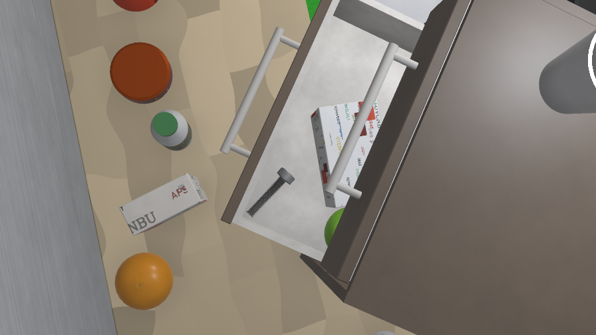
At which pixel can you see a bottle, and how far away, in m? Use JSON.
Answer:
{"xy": [171, 130], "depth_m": 0.726}

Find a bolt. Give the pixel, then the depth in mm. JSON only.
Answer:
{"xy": [272, 190], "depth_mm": 720}

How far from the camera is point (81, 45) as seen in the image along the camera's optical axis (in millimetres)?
850

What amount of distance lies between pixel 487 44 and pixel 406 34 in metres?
0.193

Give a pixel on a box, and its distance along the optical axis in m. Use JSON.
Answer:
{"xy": [163, 203], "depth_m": 0.684}

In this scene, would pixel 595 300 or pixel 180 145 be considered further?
pixel 180 145

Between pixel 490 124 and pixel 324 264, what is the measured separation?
21.6cm

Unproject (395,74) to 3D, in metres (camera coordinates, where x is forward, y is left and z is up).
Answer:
(0.759, -0.128, 0.122)

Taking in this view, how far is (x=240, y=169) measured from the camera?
86.5 centimetres

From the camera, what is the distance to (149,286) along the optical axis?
774mm

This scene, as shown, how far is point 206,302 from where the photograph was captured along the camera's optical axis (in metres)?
0.851

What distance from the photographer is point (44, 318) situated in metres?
0.771

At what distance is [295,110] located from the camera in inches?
29.28

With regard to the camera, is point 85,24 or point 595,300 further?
point 85,24

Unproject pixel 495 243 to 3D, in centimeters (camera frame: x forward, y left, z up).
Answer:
(51.9, -17.8, -6.9)

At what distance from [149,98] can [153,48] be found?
7.2 centimetres

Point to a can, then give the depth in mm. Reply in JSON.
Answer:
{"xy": [141, 72], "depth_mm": 822}

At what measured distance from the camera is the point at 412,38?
715 millimetres

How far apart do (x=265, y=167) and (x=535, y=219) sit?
338mm

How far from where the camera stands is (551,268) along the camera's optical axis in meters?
0.523

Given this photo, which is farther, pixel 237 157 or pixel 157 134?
pixel 237 157
